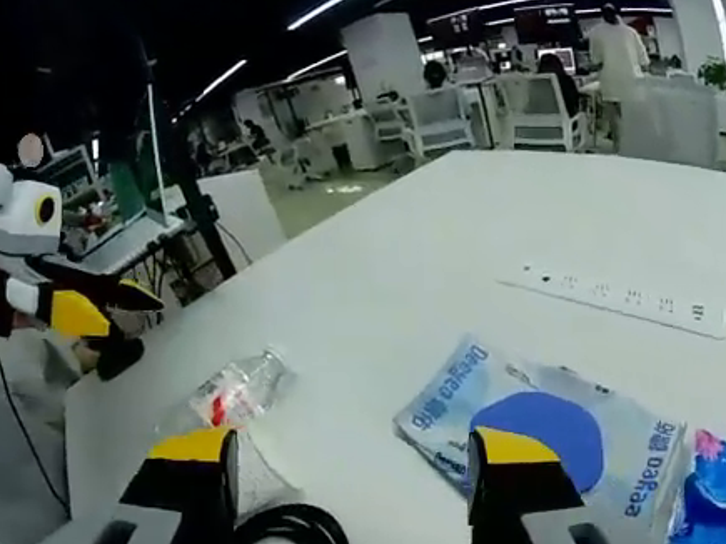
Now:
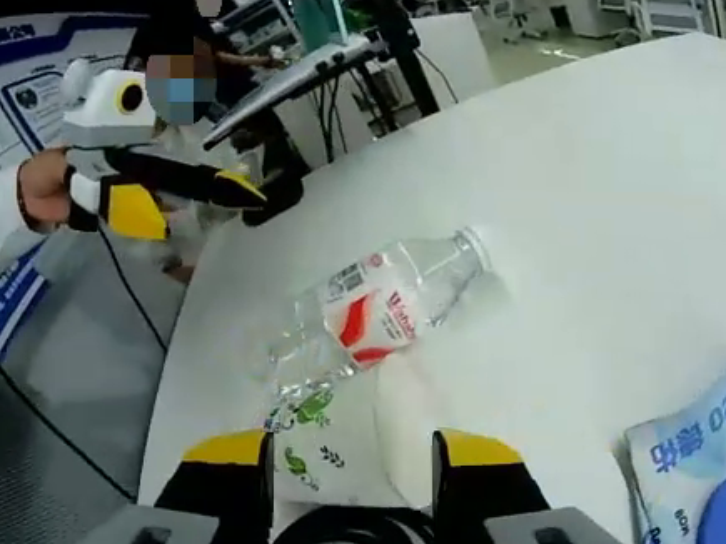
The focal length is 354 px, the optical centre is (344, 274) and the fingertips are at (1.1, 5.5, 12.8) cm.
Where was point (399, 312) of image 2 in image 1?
[242, 401]
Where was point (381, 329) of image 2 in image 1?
[234, 413]
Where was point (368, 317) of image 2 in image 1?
[225, 406]
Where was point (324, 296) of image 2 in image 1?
[195, 401]
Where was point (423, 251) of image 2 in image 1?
[247, 365]
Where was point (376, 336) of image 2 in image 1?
[232, 417]
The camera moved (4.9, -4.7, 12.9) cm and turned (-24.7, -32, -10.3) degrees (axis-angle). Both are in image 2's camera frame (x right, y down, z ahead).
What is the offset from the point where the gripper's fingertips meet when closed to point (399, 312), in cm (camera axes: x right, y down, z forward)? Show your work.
Same point in image 1: (242, 401)
Lens distortion: too large to triangulate
Estimated depth ≈ 19.1 cm
Right of the camera = (x - centre x) * depth / focal length = (399 - 344) * 19.1 / 354 = 3.0 cm
Down from the camera = (y - centre y) * depth / focal length = (312 - 274) * 19.1 / 354 = 2.1 cm
Offset = (right, down, depth) - fingertips = (3.0, 2.1, 19.1) - (1.1, 5.5, 12.8) = (1.9, -3.4, 6.3) cm
Between the fingers? no
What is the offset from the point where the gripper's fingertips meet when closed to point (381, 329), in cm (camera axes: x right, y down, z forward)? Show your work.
Same point in image 1: (234, 413)
Lens distortion: too large to triangulate
Estimated depth ≈ 19.3 cm
Right of the camera = (x - centre x) * depth / focal length = (381 - 344) * 19.3 / 354 = 2.0 cm
Down from the camera = (y - centre y) * depth / focal length = (329 - 274) * 19.3 / 354 = 3.0 cm
Offset = (right, down, depth) - fingertips = (2.0, 3.0, 19.3) - (1.1, 5.5, 12.8) = (0.9, -2.5, 6.5) cm
Between the fingers? no
